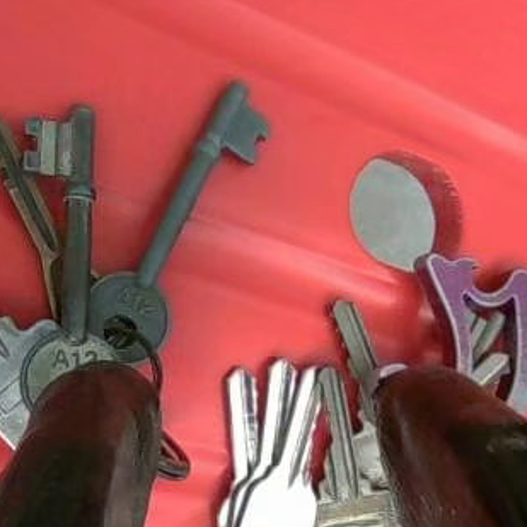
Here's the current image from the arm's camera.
What gripper opening do I need for the round grey disc at (394, 212)?
1.0 inches.
How much is the distance from the purple tag at (481, 328) to the round grey disc at (394, 212)?
1.4 inches.
How far away does the keys at (283, 461) sit from the point where this was shot?
5.9 inches.
